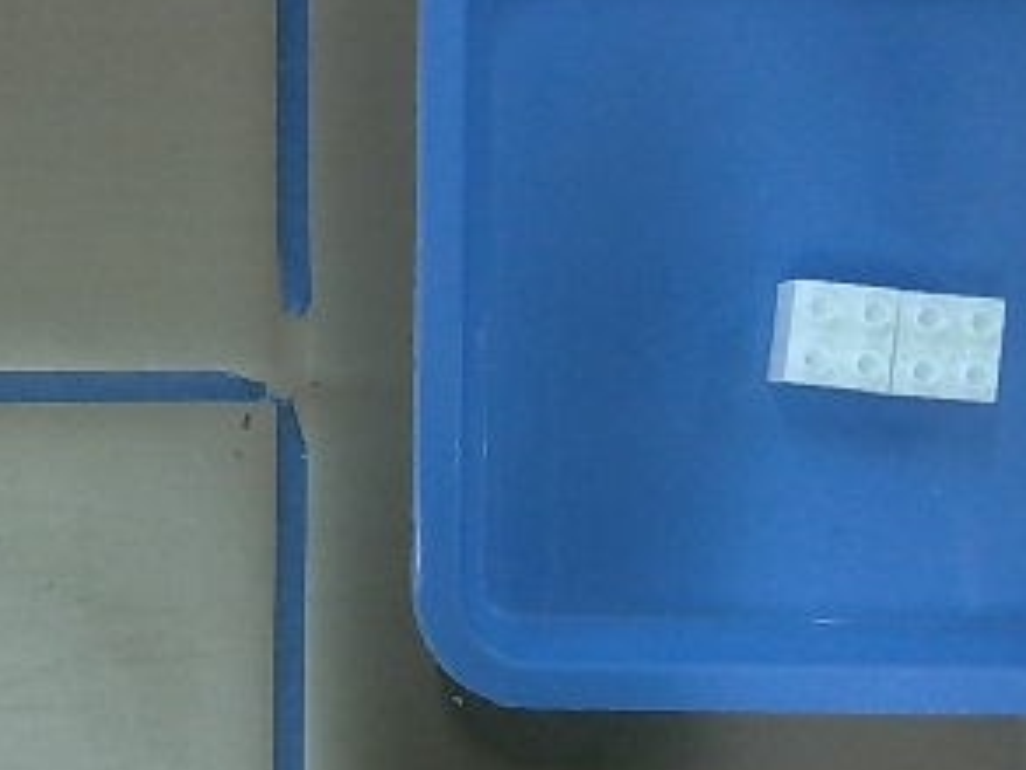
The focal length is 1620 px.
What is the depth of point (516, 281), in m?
0.523
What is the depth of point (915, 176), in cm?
51.8
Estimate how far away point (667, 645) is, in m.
0.518
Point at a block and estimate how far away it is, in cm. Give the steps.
Pixel: (828, 330)
Opposite edges: (776, 328), (895, 344)
Size in pixels = sqrt((895 - 776)**2 + (344 - 328)**2) = 120 px
Real size ~ 3.6 cm
Distance = focal length * real size / size in pixels = 1620 * 3.6 / 120 = 48.6 cm
